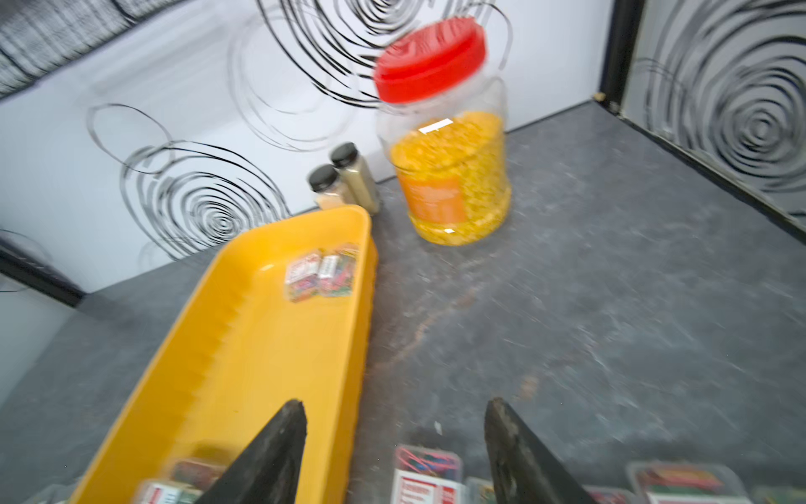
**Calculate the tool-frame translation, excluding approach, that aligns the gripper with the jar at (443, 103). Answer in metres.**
right: 0.042, up: 0.085

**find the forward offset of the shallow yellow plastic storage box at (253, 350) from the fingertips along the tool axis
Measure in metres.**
0.211

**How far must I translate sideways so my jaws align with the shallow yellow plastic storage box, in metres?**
left: 0.186

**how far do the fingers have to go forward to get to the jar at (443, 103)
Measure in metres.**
0.221

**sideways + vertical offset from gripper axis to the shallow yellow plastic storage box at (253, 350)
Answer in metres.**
left: 0.186, down: 0.184

